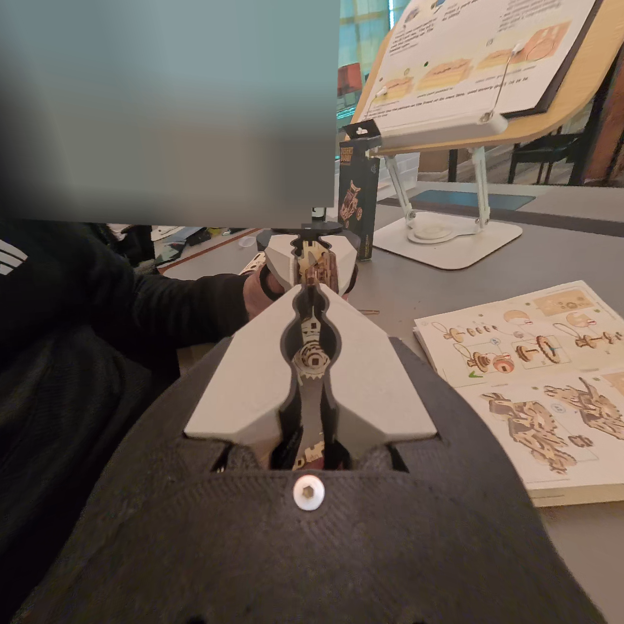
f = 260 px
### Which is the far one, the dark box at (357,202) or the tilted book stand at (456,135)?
The dark box

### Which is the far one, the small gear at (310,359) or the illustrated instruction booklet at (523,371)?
The illustrated instruction booklet

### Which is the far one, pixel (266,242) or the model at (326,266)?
Pixel (266,242)

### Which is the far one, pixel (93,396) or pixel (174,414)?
Pixel (93,396)

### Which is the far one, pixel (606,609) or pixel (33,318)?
Pixel (33,318)

